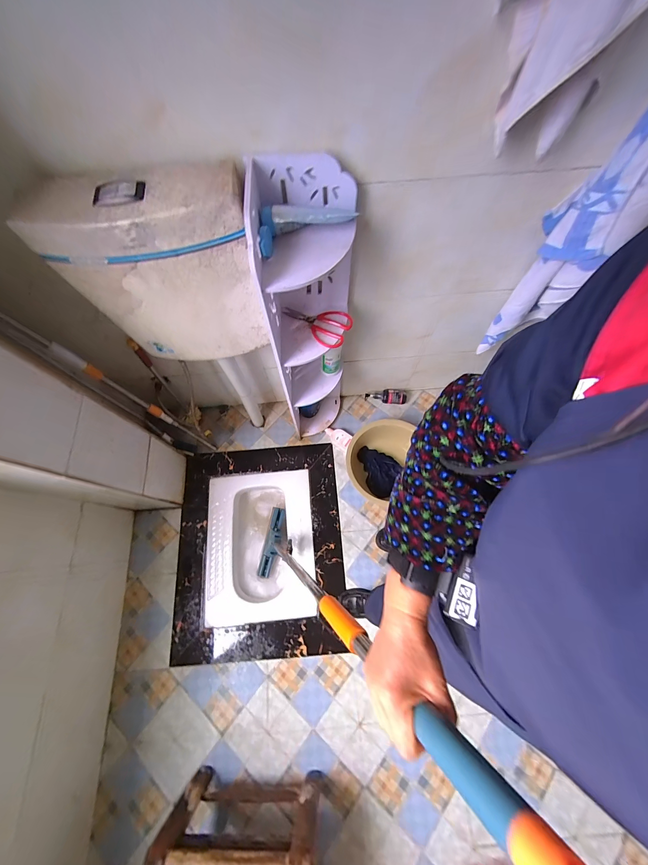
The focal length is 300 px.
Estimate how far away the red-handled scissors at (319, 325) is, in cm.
81.5
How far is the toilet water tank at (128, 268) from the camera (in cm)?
64.7
